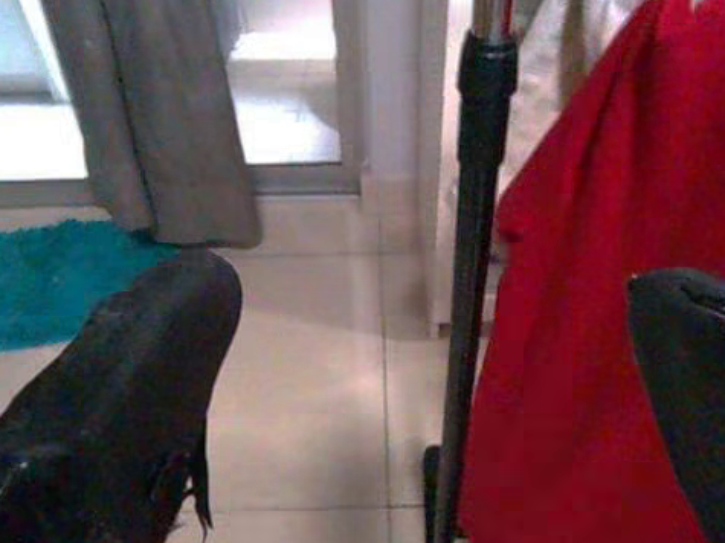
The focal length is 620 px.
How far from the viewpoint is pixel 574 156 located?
0.335 meters

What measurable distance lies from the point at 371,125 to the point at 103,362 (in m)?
1.137

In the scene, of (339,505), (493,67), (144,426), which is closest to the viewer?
(144,426)

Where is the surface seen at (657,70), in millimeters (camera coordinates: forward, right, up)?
(290, 143, 97)

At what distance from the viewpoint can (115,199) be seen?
1.143 m

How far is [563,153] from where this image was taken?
336 mm

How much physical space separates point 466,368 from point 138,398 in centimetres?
40.8

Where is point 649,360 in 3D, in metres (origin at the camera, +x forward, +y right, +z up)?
(0.093, 0.044, -0.014)

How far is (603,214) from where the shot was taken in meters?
0.338

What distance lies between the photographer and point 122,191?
1.127 meters

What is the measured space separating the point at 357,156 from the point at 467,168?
96.8 cm

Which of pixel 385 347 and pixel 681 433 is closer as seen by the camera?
pixel 681 433

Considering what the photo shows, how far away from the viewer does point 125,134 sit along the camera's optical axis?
1056 mm

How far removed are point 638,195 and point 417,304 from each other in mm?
831

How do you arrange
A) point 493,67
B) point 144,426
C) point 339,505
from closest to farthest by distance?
point 144,426 → point 493,67 → point 339,505

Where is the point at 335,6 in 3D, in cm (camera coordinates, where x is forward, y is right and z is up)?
(107.0, -4.9, 46.7)

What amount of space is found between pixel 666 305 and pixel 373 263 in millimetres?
1132

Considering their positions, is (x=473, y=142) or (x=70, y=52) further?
(x=70, y=52)

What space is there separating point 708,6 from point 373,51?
2.729ft

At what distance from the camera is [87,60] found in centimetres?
96.2

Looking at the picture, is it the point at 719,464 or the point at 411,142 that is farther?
the point at 411,142

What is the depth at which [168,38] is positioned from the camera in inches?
36.55

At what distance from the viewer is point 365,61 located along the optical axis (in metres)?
1.089
